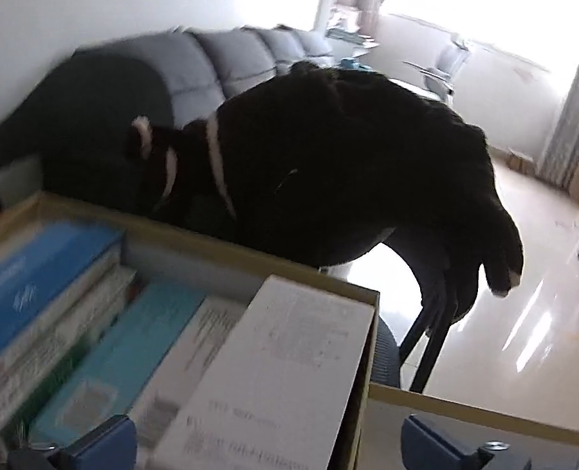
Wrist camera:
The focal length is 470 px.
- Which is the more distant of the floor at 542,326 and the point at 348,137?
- the floor at 542,326
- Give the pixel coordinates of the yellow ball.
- no yellow ball in view
